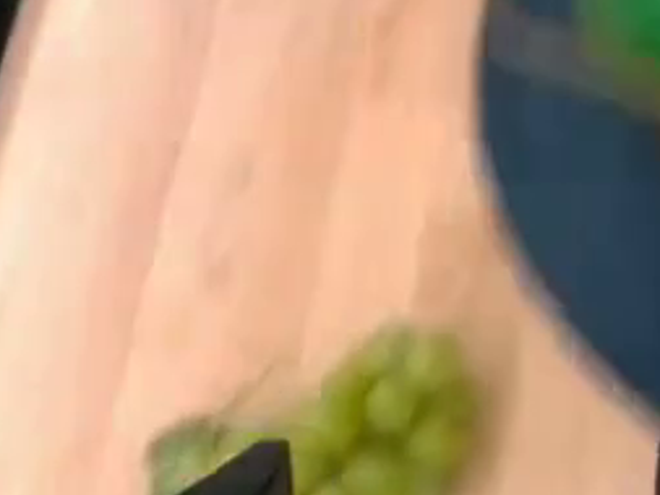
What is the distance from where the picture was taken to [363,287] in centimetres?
34.4

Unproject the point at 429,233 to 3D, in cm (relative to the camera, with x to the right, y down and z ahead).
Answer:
(4.0, -0.5, 33.7)

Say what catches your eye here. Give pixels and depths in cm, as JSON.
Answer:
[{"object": "grapes", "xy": [345, 454], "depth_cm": 27.8}]

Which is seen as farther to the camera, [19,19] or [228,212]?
[19,19]

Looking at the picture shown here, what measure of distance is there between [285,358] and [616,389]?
13.8 cm

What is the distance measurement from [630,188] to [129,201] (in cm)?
24.7

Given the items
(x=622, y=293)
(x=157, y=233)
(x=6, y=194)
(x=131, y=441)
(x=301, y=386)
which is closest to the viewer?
(x=622, y=293)

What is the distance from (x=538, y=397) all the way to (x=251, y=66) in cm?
21.9

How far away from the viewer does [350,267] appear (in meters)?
0.351

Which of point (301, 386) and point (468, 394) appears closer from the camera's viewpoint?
point (468, 394)

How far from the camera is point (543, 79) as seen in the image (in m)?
0.329

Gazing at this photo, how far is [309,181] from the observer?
378 millimetres

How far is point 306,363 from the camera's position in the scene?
34.6cm

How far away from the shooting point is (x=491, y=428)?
29.5cm

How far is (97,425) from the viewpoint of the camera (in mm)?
394

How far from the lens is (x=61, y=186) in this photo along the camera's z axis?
0.464 m

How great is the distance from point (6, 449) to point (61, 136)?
0.168 m

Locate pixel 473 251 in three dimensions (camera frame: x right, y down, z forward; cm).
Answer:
(5.6, 0.2, 32.4)
